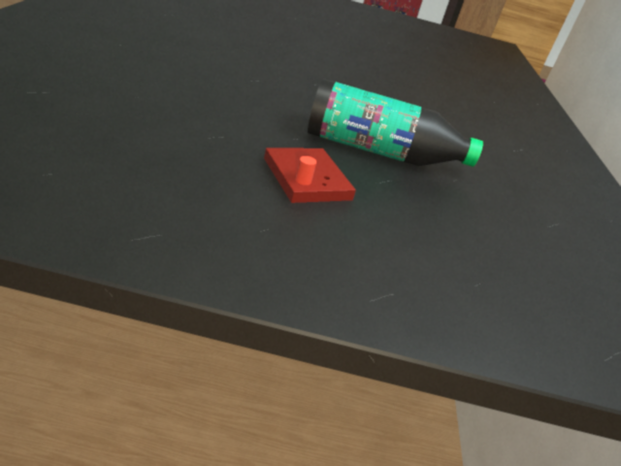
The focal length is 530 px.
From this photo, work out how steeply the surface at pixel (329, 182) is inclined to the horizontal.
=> 4°
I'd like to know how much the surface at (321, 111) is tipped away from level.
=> 74°
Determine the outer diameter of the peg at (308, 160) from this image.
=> 15 millimetres
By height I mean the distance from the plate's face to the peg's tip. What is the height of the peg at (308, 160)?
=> 22 millimetres
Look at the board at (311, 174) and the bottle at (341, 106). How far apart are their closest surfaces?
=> 30 millimetres
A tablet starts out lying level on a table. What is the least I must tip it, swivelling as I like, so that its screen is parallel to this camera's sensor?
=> 55°
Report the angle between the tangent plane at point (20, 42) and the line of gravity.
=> 90°
